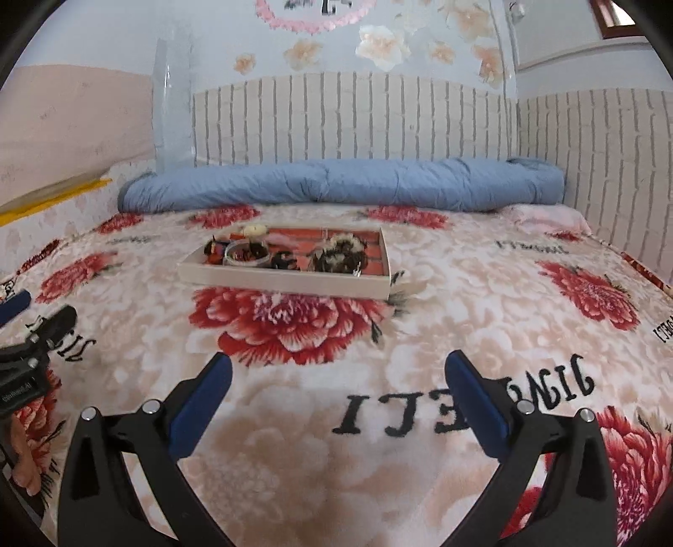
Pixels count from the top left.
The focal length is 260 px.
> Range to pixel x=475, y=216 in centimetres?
approx. 80.0 centimetres
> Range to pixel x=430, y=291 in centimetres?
approx. 35.8 centimetres
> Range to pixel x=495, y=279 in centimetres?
approx. 37.8 centimetres
